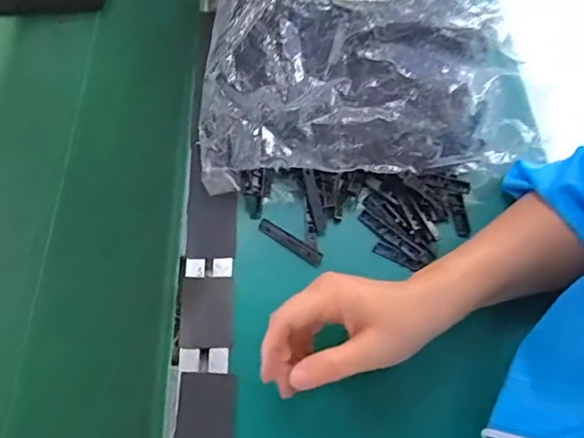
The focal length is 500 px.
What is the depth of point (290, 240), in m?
0.444
